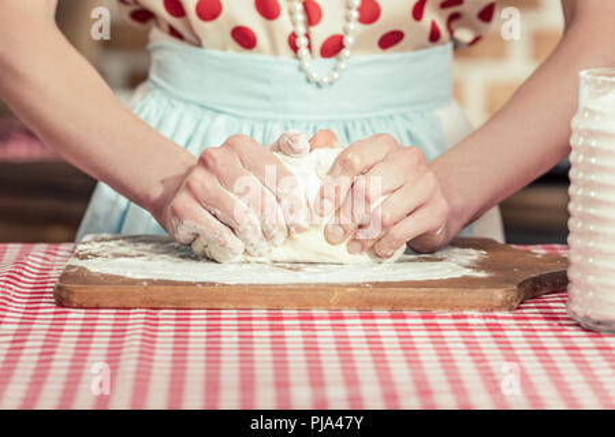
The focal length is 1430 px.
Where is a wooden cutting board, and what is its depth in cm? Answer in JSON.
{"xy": [305, 284], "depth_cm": 113.6}
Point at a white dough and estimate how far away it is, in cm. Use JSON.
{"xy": [313, 235], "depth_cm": 122.9}
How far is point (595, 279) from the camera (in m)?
1.05
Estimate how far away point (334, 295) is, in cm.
111.9
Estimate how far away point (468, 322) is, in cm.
110.3
